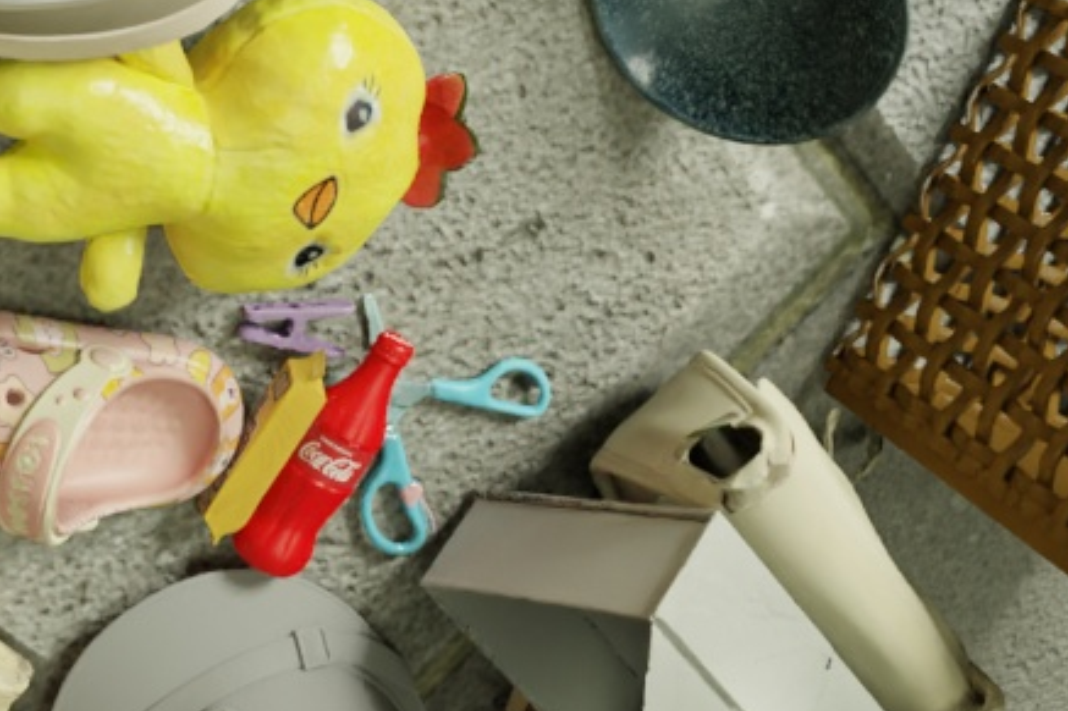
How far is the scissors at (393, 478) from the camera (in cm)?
101.1
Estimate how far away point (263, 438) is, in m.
0.96
